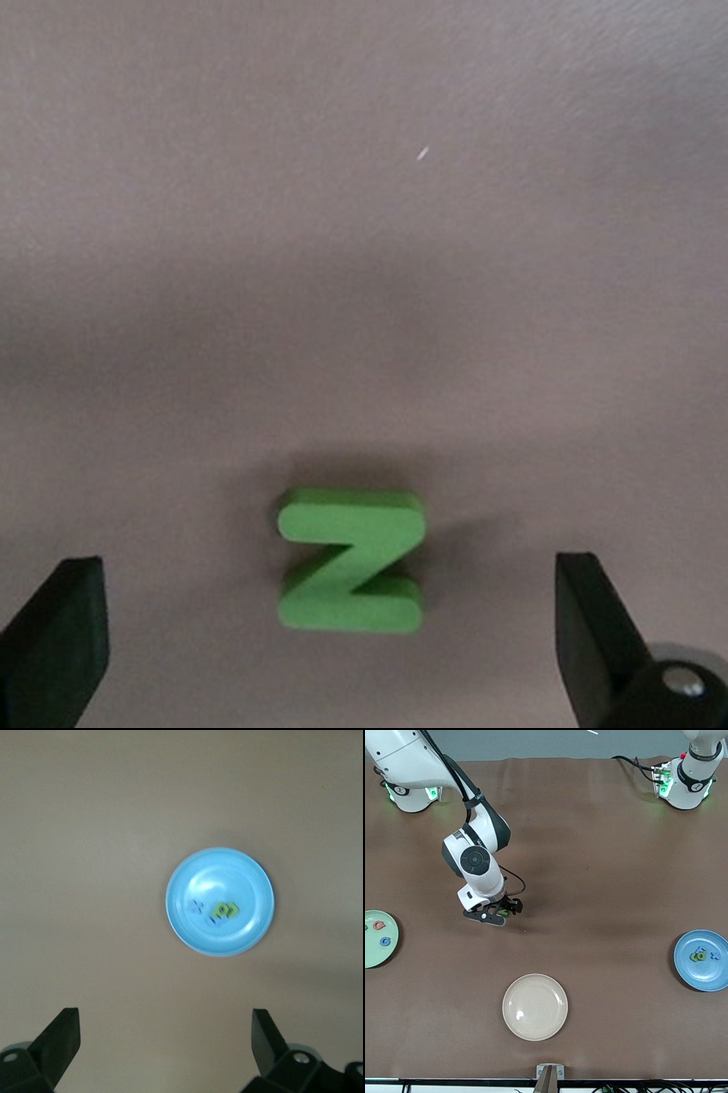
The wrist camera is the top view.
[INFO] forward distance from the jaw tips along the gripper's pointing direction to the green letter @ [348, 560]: 0.5 inches
